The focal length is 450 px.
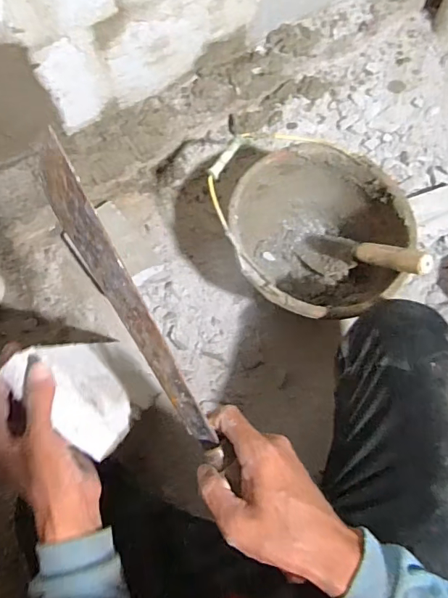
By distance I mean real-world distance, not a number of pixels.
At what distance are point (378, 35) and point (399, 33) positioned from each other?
4.7cm

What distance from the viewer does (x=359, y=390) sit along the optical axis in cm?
53.9

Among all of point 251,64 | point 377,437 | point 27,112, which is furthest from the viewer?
point 251,64

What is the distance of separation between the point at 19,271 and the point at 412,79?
2.991 feet

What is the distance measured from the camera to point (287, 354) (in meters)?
0.839

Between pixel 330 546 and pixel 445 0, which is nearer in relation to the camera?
pixel 330 546

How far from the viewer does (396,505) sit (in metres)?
0.480

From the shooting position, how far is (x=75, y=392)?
408 millimetres

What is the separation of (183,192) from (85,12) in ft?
1.134

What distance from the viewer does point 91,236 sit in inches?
15.81

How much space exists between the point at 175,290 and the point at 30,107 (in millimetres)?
394

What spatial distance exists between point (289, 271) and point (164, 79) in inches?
17.15

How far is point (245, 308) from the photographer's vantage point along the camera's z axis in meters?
0.849

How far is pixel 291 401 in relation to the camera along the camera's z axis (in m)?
0.823

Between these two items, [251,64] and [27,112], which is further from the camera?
[251,64]

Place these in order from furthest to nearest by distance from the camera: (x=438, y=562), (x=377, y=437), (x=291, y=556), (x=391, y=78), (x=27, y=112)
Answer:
(x=391, y=78) > (x=27, y=112) > (x=377, y=437) > (x=438, y=562) > (x=291, y=556)

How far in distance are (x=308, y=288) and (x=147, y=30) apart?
50.4 centimetres

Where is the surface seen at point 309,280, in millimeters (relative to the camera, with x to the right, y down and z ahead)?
(150, -33, 799)

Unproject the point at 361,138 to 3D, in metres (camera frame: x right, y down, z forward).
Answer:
(0.287, -0.334, 0.948)

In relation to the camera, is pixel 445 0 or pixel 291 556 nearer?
pixel 291 556

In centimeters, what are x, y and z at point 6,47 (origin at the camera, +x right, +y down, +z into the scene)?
(-31.0, -35.9, 64.8)

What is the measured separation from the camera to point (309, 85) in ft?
3.199

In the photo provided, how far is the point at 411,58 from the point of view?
0.998 meters
